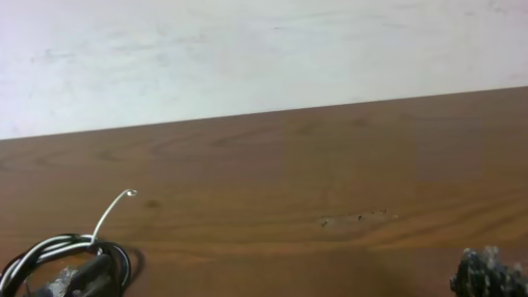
Question: In this image, is the small scuff at column 354, row 220 less than 100 mm from the tips of the fingers?
Answer: no

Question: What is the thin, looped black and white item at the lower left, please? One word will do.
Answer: Cable

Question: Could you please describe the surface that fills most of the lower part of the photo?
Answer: It is a brown surface with a wood-grain look and a few small marks.

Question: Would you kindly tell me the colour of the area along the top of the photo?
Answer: White or pale grey

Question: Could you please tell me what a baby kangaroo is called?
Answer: A joey

